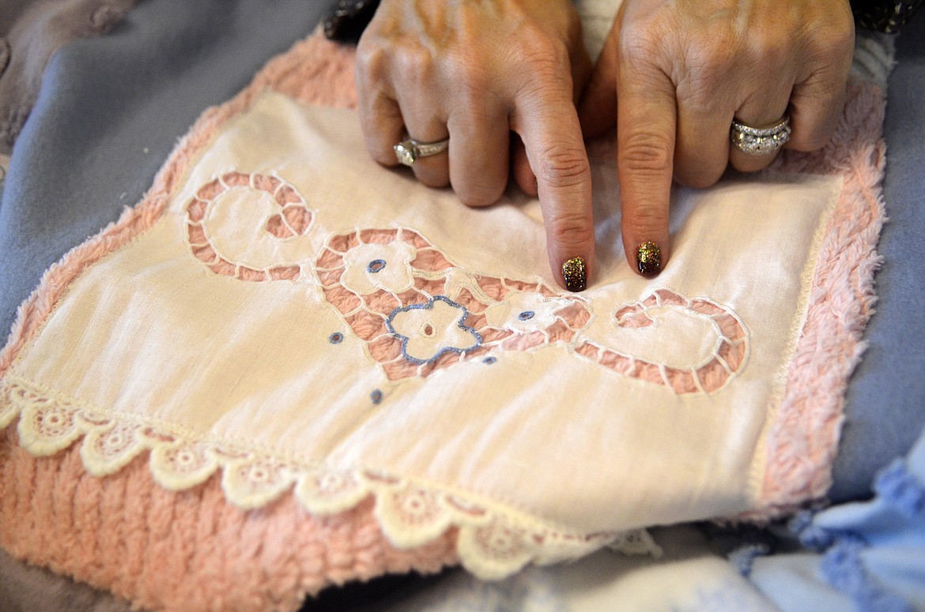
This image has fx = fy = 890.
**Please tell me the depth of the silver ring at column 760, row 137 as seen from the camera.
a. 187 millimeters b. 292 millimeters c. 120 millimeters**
b

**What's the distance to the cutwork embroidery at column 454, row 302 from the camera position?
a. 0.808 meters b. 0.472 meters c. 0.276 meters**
c

